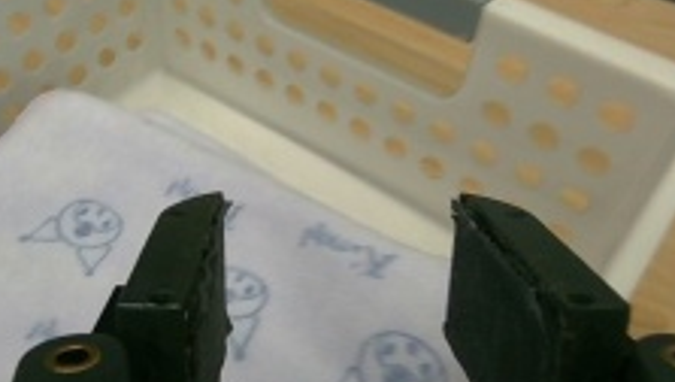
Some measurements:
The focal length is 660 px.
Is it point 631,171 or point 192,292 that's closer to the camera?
Looks like point 192,292.
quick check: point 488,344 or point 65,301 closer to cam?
Looks like point 488,344.
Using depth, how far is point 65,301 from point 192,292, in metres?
Best guess: 0.111 m.
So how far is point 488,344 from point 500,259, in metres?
Straight line: 0.012 m.
